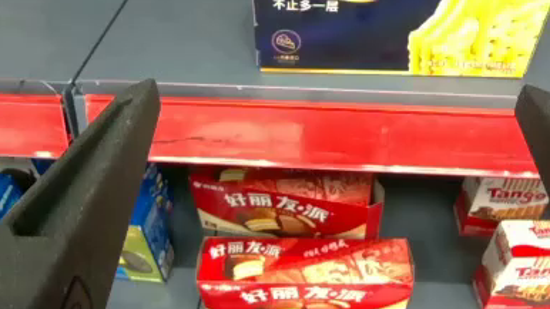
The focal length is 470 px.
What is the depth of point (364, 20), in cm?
23.8
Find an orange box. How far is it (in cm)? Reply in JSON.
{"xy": [274, 282], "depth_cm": 45.5}
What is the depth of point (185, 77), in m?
0.26
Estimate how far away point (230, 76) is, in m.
0.26
